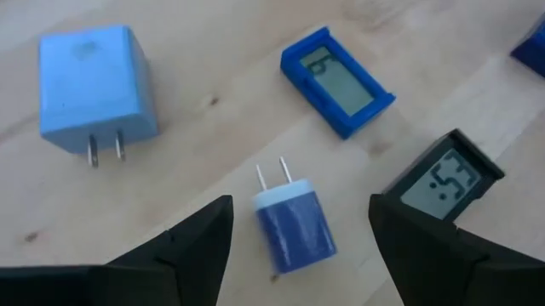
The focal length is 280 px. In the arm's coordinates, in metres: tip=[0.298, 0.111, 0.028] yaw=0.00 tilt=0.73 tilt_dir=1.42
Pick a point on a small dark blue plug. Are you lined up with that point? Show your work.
Small dark blue plug: pixel (293, 229)
Going straight down, the gripper lands at: (291, 211)
Gap right in the picture ≈ 0.000 m
Gap up in the picture ≈ -0.008 m
Picture right, in the arm's axes = (cos(yaw), sin(yaw)) = (cos(0.00), sin(0.00)) = (1.000, 0.000)
Picture up, in the arm's axes = (-sin(yaw), cos(yaw)) = (0.000, 1.000)
Move = gap right × picture right + gap up × picture up = 0.000 × (1.000, 0.000) + (-0.008) × (0.000, 1.000) = (0.000, -0.008) m
New position = tip + move = (0.298, 0.111) + (0.000, -0.008) = (0.298, 0.103) m
Distance to move = √(0.000² + (-0.008)²) = 0.008 m
Lined up (within 0.02 m)? 0.008 < 0.02, so yes
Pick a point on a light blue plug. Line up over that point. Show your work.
Light blue plug: pixel (94, 83)
Going straight down, the gripper lands at: (291, 211)
Gap right in the picture ≈ -0.097 m
Gap up in the picture ≈ 0.060 m
Picture right, in the arm's axes = (cos(yaw), sin(yaw)) = (cos(0.00), sin(0.00)) = (1.000, 0.000)
Picture up, in the arm's axes = (-sin(yaw), cos(yaw)) = (0.000, 1.000)
Move = gap right × picture right + gap up × picture up = -0.097 × (1.000, 0.000) + 0.060 × (0.000, 1.000) = (-0.097, 0.060) m
New position = tip + move = (0.298, 0.111) + (-0.097, 0.060) = (0.201, 0.171) m
Distance to move = √((-0.097)² + 0.060²) = 0.114 m
Lined up before moving (within 0.02 m)? 0.114 ≥ 0.02, so no
